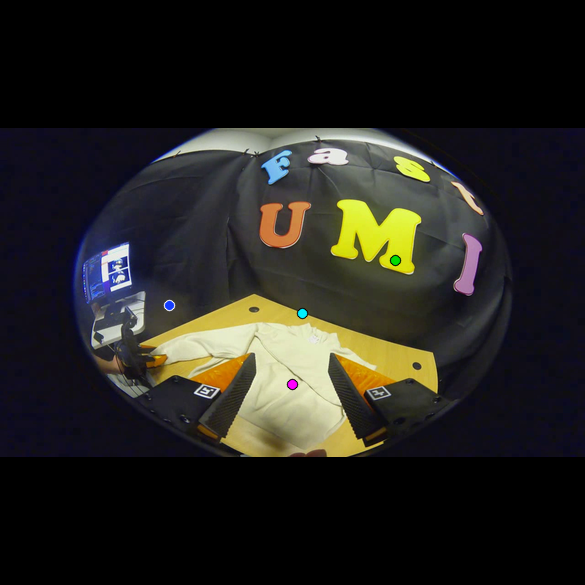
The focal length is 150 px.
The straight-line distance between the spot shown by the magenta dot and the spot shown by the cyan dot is 18.6 inches.
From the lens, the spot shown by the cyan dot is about 30.3 inches away.
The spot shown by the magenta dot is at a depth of 13.1 inches.
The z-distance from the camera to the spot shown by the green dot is 18.5 inches.
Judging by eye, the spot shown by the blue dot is 31.3 inches from the camera.
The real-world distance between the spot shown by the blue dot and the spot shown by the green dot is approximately 54.8 inches.
